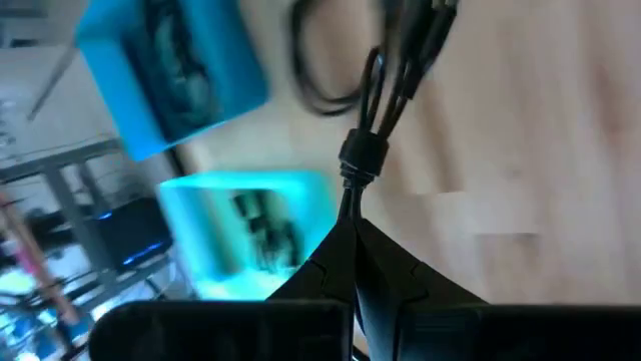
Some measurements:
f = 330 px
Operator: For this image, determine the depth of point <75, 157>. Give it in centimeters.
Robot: 262.4 cm
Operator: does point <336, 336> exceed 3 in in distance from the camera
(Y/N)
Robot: N
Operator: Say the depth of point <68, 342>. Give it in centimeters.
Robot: 266.3 cm
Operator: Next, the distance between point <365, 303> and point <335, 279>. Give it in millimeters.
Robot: 22 mm
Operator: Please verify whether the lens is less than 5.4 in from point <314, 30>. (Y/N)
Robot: N
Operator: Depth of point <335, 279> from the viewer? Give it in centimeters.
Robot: 6.6 cm
